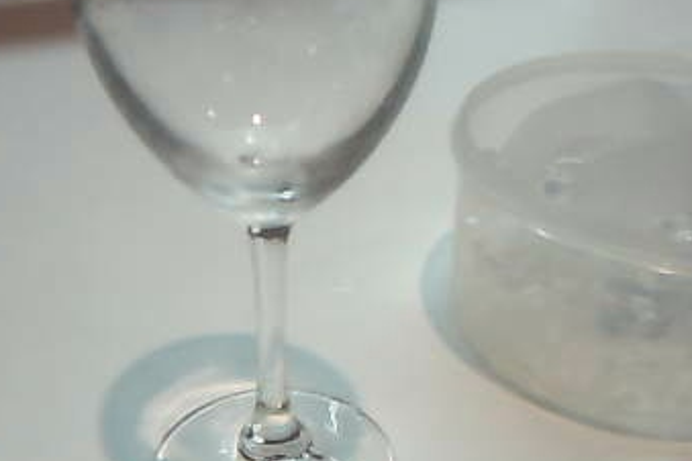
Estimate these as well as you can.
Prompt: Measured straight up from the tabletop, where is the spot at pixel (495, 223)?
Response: About 5.7 cm

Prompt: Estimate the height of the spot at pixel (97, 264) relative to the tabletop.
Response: About 0.0 cm

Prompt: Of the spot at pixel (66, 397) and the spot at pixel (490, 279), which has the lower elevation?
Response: The spot at pixel (66, 397)

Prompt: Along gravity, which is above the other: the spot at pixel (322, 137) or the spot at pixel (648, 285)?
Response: The spot at pixel (322, 137)

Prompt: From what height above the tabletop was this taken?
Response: About 20.4 cm

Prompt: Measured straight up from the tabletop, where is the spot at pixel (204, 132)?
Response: About 11.9 cm

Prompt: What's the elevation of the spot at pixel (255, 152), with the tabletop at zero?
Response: About 11.5 cm

